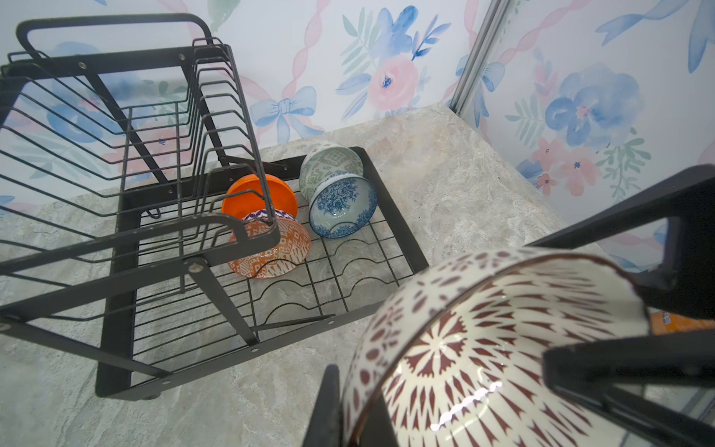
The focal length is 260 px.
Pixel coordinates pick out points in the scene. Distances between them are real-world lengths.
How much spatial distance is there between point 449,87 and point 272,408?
0.80 meters

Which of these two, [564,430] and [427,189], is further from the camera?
[427,189]

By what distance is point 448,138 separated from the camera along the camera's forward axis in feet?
2.19

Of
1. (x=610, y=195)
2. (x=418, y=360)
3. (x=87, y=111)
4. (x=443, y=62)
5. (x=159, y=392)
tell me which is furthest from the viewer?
(x=443, y=62)

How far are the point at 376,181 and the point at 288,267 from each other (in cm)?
21.1

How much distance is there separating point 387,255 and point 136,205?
0.42m

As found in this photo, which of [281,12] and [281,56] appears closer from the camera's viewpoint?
[281,12]

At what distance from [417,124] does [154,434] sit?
0.74 meters

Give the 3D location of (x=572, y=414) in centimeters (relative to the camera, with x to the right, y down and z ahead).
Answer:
(8.7, 7.2, 10.6)

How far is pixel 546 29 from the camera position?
555mm

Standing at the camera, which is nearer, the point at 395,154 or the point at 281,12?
the point at 281,12

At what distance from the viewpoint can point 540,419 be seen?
4.37 inches

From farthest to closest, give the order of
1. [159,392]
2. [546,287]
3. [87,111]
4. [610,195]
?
[610,195], [87,111], [159,392], [546,287]

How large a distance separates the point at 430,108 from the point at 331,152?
0.44m

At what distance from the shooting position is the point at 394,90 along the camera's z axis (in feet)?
2.14

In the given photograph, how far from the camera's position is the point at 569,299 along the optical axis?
0.10 metres

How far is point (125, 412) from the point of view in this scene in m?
0.29

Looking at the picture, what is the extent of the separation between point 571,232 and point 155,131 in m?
0.59

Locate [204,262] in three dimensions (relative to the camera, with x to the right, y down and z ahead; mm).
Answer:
(-95, 23, 155)

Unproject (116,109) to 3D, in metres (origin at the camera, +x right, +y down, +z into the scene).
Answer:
(-0.292, -0.130, 0.303)

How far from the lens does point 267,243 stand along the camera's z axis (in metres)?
0.17

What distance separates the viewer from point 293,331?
0.30m

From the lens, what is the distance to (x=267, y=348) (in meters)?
0.32
